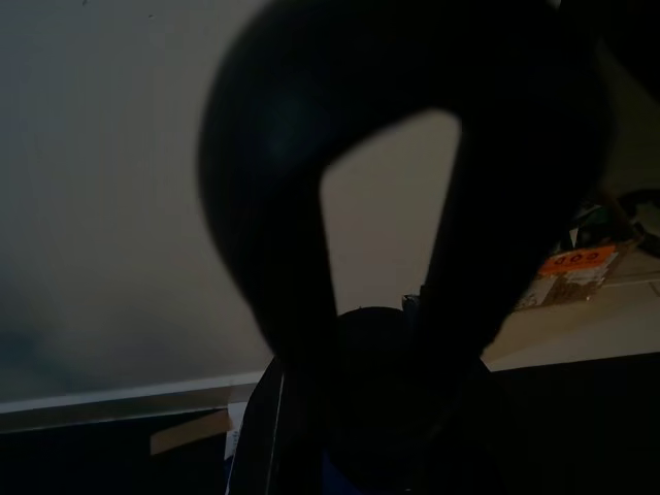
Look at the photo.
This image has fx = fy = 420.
<question>What's the depth to the spot at pixel (203, 36)? Roughly is fine.</question>
<answer>Roughly 249 millimeters.</answer>
<question>Please report the distance between the lens and the spot at pixel (278, 433). Roughly is fine.</question>
<answer>About 67 millimeters.</answer>
<question>Seen from the camera, which is farther off, the spot at pixel (155, 429) or the spot at pixel (71, 18)?</question>
<answer>The spot at pixel (155, 429) lies farther out.</answer>
<question>What's the range from the camera to the spot at pixel (63, 19)? Roughly is fine.</question>
<answer>That's 235 millimeters.</answer>
<question>Tell me if the spot at pixel (95, 83) is beyond 200 millimeters from the camera.</question>
<answer>yes</answer>
<question>What depth does the camera see the spot at pixel (149, 455) at? Roughly is fine.</question>
<answer>Around 694 millimeters.</answer>
<question>Can you estimate how far the spot at pixel (203, 36) is from the spot at pixel (278, 433)? Roughly is fine.</question>
<answer>Somewhere around 247 millimeters.</answer>
